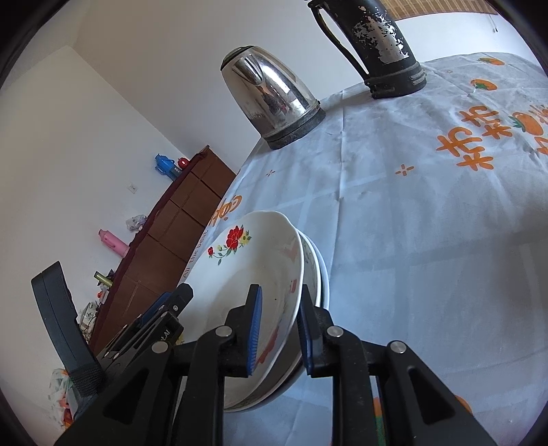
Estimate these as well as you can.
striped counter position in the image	Not found.
steel kettle (x, y)	274,99
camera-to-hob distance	Not in view.
counter position in the image	428,222
